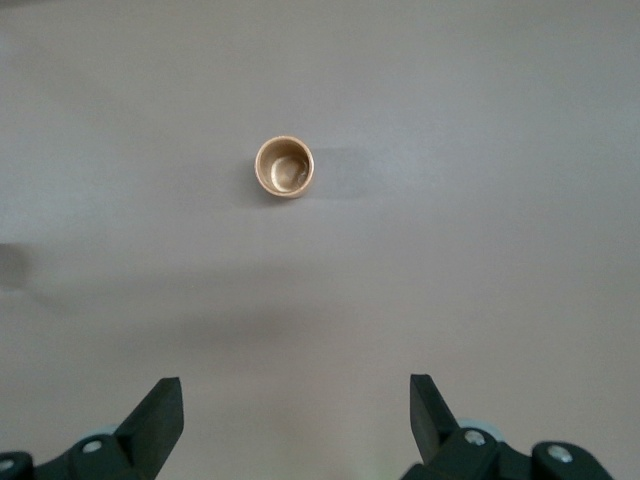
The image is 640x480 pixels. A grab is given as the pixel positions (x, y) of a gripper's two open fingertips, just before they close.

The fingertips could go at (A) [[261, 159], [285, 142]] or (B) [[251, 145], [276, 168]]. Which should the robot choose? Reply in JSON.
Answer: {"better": "B", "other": "too_narrow"}

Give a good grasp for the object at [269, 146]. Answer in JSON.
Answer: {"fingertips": [[258, 188], [283, 134]]}

